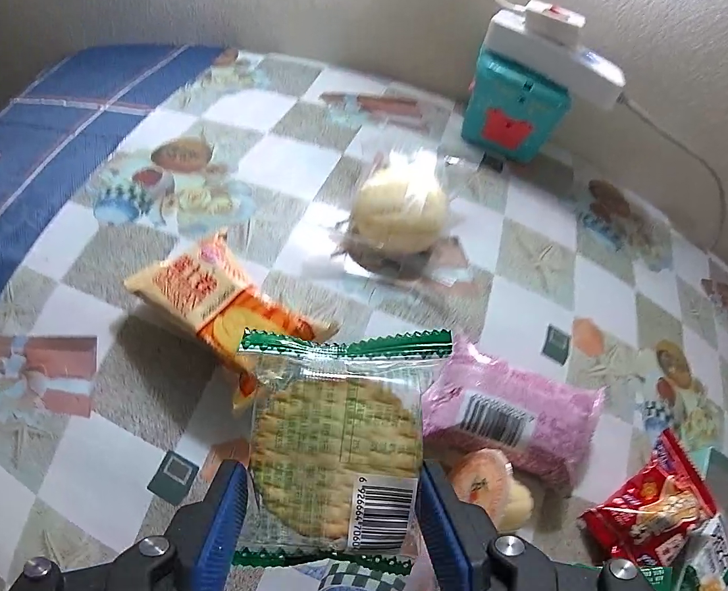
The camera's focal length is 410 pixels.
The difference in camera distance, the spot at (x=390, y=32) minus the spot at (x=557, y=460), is 16.8 cm.
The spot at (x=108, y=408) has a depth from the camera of 18.2 cm.
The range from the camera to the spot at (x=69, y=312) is 20.7 cm.
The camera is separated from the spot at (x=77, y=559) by 13.6 cm.
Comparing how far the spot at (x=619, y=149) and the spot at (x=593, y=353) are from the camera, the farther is the spot at (x=619, y=149).
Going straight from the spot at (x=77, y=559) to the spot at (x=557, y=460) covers 25.9 cm.
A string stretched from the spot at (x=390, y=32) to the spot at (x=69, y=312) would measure 37.5 cm.
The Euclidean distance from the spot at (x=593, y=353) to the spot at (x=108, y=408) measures 31.1 cm.
